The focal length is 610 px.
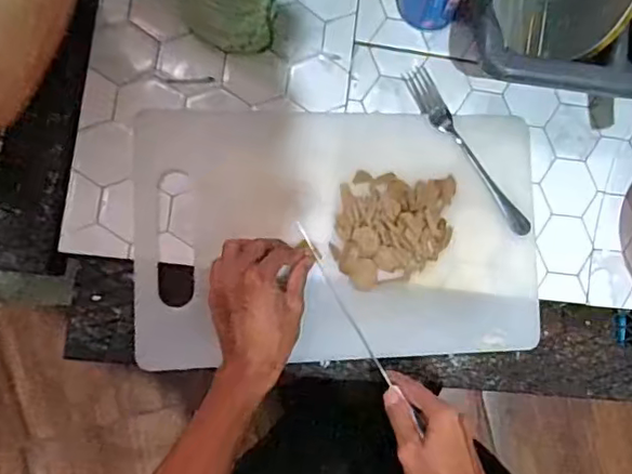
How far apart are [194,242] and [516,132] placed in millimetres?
352

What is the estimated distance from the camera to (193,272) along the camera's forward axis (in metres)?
0.623

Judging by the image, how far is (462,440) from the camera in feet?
1.625

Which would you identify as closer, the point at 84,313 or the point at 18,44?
the point at 18,44

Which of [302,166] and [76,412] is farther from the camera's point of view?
[76,412]

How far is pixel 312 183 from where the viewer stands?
0.629 meters

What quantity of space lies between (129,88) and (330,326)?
30.4 centimetres

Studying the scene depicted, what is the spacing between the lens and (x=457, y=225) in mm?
617

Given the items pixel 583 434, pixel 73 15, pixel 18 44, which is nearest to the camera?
pixel 18 44

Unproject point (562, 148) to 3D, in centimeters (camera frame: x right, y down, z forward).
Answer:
(26.9, -9.7, 62.9)

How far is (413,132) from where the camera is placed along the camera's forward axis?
0.631 m

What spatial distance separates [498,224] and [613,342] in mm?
183

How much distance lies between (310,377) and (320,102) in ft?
0.923

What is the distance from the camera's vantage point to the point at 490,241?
0.616 metres

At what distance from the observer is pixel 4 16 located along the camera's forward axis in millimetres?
535

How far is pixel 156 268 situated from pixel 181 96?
17.1cm

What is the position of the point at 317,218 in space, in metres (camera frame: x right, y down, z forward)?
(0.004, -0.019, 0.621)

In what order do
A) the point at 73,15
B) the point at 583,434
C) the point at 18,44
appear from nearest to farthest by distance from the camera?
the point at 18,44 < the point at 73,15 < the point at 583,434

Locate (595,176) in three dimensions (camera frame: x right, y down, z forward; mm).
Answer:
(308, -67, 627)

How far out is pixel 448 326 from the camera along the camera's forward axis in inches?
24.29

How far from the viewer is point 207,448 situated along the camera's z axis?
444 mm

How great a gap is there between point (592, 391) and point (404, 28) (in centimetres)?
43.9

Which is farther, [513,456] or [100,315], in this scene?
[513,456]
